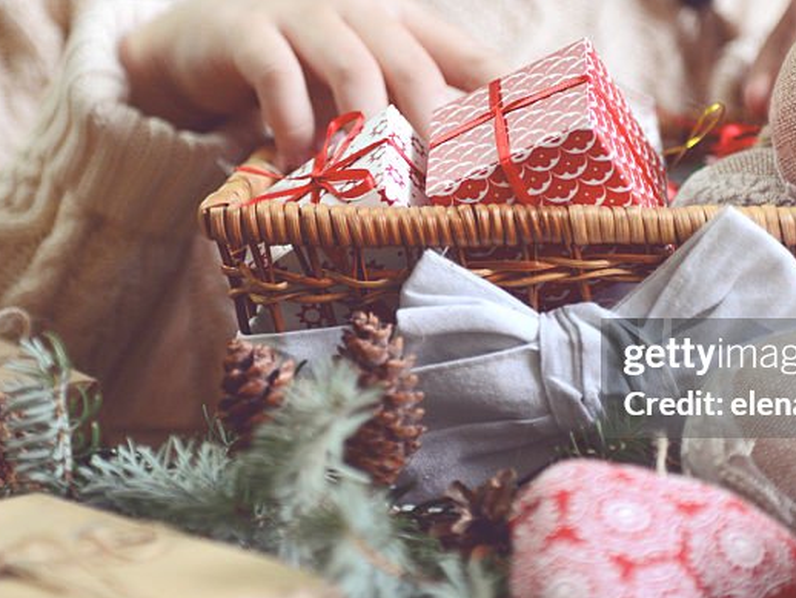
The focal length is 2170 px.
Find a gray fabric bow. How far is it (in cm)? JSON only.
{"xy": [561, 351], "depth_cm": 73.4}
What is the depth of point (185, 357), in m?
1.06
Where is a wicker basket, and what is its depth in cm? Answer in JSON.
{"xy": [566, 249], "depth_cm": 74.1}
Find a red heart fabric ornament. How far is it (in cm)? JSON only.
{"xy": [653, 571], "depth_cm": 63.2}
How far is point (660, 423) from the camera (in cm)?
73.4
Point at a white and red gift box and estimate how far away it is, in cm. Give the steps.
Position in the image: (546, 140)
Endpoints: (429, 146), (646, 137)
Size in the image = sqrt((646 - 429)**2 + (146 - 137)**2) = 217 px
Actual size ~ 7.7 cm
Distance = focal length * actual size / size in the image = 2170 * 7.7 / 217 = 77.0 cm
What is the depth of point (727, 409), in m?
0.70
